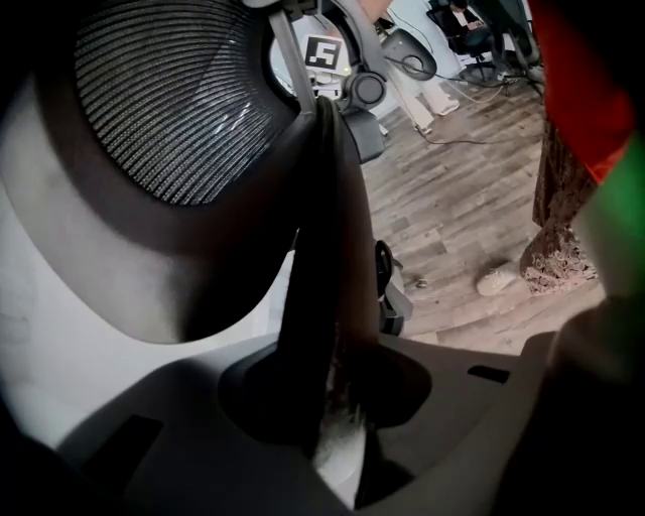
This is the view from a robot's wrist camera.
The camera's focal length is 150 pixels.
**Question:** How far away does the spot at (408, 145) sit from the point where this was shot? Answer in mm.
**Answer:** Close to 1188 millimetres.

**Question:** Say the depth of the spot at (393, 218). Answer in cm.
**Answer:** The camera is 108.7 centimetres from the spot at (393, 218).

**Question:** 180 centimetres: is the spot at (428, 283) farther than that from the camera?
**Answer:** No.

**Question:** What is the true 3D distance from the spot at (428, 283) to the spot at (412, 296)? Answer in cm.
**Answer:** Around 12.3 centimetres.

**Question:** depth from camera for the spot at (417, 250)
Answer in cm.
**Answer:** It's roughly 88.5 centimetres from the lens.

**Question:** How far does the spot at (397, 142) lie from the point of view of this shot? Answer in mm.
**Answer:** Estimated at 1305 millimetres.

